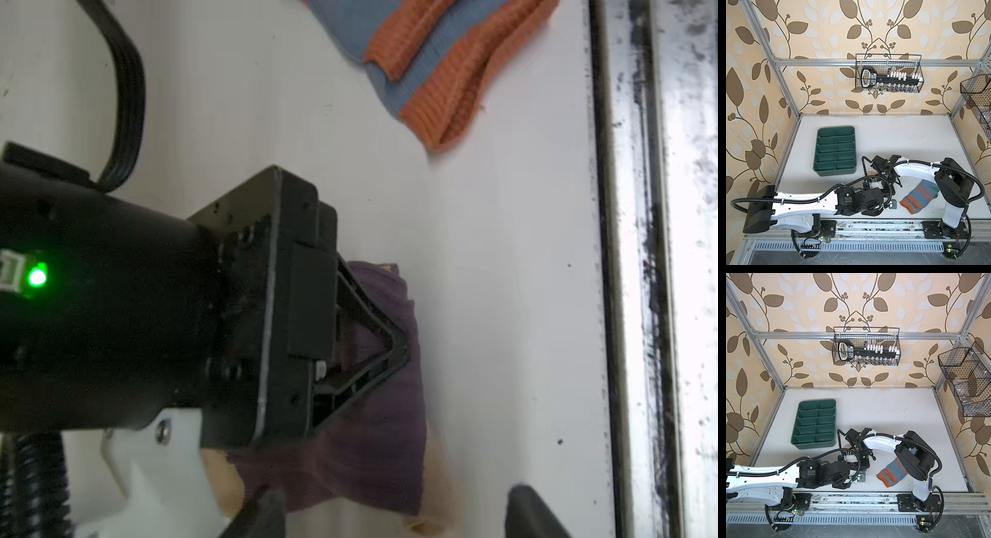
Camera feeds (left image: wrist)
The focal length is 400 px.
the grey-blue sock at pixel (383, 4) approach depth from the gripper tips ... 7.3in
